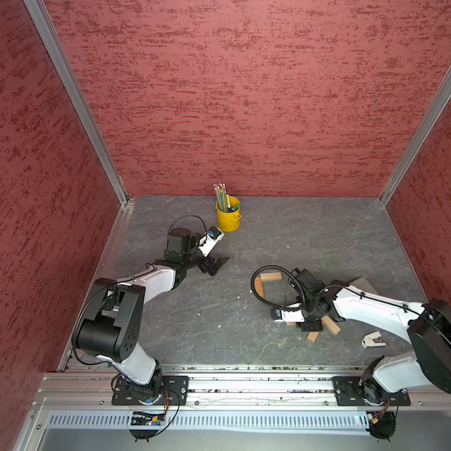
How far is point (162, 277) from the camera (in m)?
0.631
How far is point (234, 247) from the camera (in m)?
1.072
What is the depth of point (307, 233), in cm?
111.9
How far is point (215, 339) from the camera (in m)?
0.846
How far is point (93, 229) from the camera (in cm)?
103.0
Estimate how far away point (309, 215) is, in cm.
118.0
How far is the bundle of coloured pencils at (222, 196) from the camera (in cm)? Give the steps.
Endpoints: (220, 182), (225, 211)
Actual size ≈ 11.2 cm
Apparent size = √((225 - 220)² + (211 - 182)²) = 29 px
Focal length ≈ 270 px
Depth = focal length × actual size / apparent size = 270 × 11.2 / 29 = 104.3 cm
